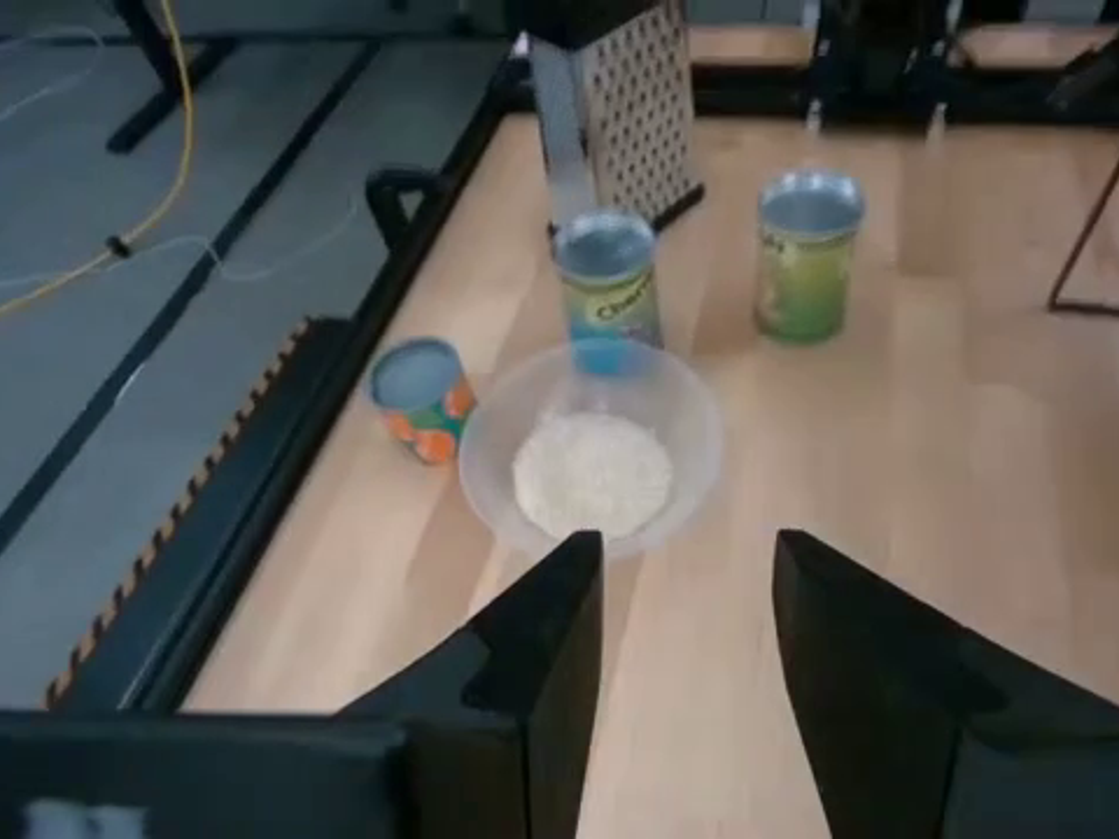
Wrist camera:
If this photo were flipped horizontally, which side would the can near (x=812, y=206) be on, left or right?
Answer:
Left
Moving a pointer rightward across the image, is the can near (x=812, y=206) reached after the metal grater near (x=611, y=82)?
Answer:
Yes
